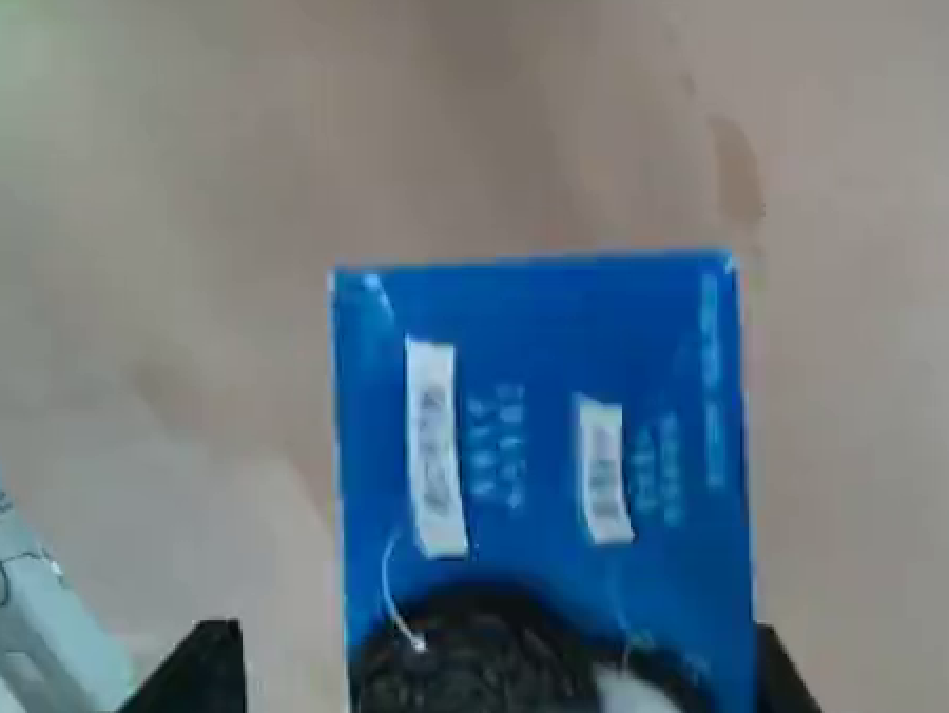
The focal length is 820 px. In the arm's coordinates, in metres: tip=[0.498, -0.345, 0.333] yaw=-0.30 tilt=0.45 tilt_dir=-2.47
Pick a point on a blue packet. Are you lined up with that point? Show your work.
Blue packet: at (551, 581)
Where the gripper would land: (489, 635)
Offset right in the picture ≈ 0.015 m
Offset up in the picture ≈ 0.027 m
Picture right, in the arm's axes = (cos(yaw), sin(yaw)) = (cos(-0.30), sin(-0.30)) = (0.955, -0.296)
Picture up, in the arm's axes = (-sin(yaw), cos(yaw)) = (0.296, 0.955)
Move = offset right · picture right + offset up · picture up = 0.015 · (0.955, -0.296) + 0.027 · (0.296, 0.955) = (0.022, 0.021) m
Goal = tip + move = (0.498, -0.345) + (0.022, 0.021) = (0.520, -0.324) m
Length of the move = √(0.022² + 0.021²) = 0.030 m
Lined up (within 0.02 m)? 0.030 ≥ 0.02, so no
